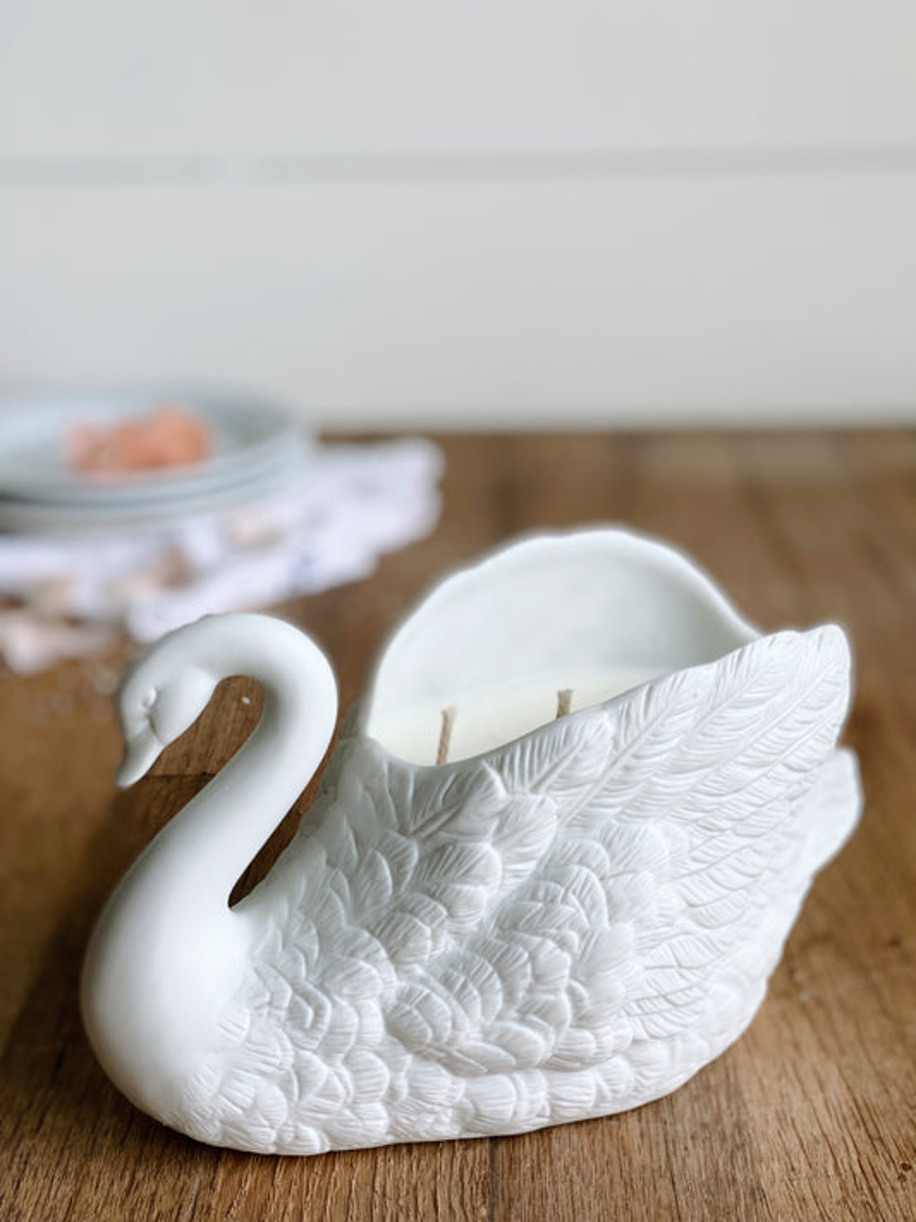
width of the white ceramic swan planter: 15 cm
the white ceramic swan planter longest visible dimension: 22 cm
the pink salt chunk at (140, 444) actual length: 7 cm
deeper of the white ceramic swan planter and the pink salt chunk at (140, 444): the pink salt chunk
